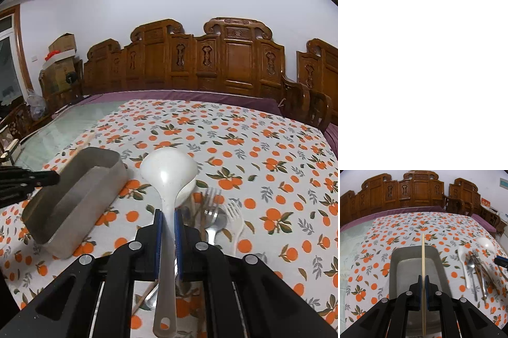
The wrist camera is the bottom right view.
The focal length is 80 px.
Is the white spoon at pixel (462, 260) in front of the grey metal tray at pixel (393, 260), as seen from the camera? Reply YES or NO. NO
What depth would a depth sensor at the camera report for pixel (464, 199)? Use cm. 102.0 cm
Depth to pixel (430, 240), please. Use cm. 32.1 cm
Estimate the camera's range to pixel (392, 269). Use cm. 17.6 cm
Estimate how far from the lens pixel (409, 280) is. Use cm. 20.2 cm
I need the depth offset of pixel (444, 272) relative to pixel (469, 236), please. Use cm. -20.4 cm
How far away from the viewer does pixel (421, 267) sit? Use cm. 23.0 cm
